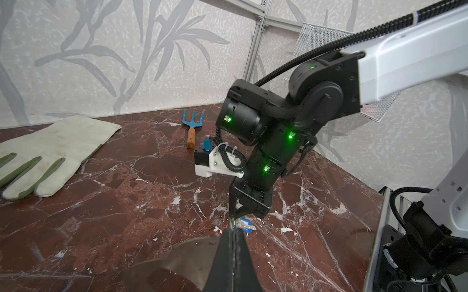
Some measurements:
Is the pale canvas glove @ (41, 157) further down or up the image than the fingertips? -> Up.
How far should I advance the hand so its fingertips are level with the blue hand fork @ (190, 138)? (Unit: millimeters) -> Around 387 millimeters.
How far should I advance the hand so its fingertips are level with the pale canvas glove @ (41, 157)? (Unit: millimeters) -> Around 218 millimeters.
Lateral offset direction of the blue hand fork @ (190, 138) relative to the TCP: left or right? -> Left.
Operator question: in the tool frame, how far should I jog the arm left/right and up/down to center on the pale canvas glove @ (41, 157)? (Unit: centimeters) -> Left by 38.0 centimeters, down by 7.9 centimeters.
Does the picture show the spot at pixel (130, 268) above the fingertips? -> No.
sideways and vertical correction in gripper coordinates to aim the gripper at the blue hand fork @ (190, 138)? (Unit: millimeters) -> Left by 127 millimeters, down by 118 millimeters.
